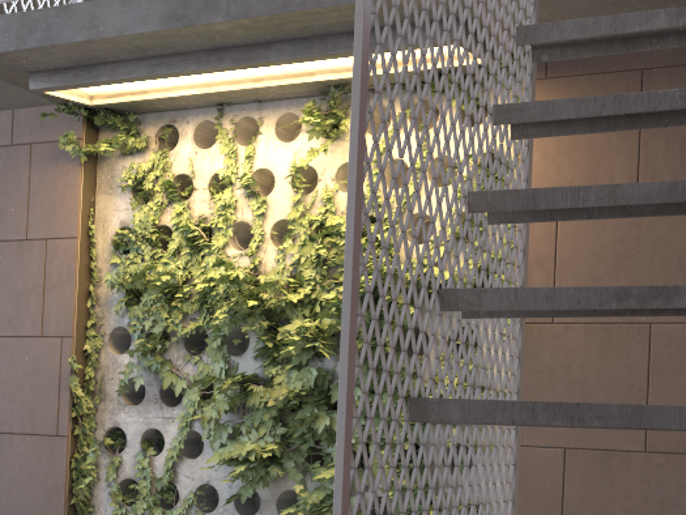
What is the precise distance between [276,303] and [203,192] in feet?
2.46

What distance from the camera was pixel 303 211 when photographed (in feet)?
17.9

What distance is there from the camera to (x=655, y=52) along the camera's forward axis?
15.3ft

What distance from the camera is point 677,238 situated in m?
4.51

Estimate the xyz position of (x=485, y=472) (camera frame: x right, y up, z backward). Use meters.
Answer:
(0.43, -0.64, -3.38)

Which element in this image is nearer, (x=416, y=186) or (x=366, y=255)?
(x=366, y=255)

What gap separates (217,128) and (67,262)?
1021 mm

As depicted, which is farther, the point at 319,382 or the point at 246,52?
the point at 319,382

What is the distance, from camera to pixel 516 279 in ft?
12.1

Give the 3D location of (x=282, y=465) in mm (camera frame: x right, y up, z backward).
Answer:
(-277, -958, -5206)

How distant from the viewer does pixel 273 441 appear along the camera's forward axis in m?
5.44

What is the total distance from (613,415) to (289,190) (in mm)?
3100

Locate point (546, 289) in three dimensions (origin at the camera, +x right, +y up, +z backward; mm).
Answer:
(510, -83, -2895)

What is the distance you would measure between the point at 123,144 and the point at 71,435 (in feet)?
4.89

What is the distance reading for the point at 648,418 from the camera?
2.56 meters

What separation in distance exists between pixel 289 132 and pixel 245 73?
1.87 feet

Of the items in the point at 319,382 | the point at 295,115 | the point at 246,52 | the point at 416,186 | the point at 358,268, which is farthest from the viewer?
the point at 295,115

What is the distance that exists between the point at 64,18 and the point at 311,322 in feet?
5.50

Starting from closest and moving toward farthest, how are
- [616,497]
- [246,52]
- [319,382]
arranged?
[616,497]
[246,52]
[319,382]

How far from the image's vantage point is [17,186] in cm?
604

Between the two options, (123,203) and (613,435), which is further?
(123,203)

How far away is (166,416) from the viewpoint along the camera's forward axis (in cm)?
559

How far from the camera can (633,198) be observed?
3.03m
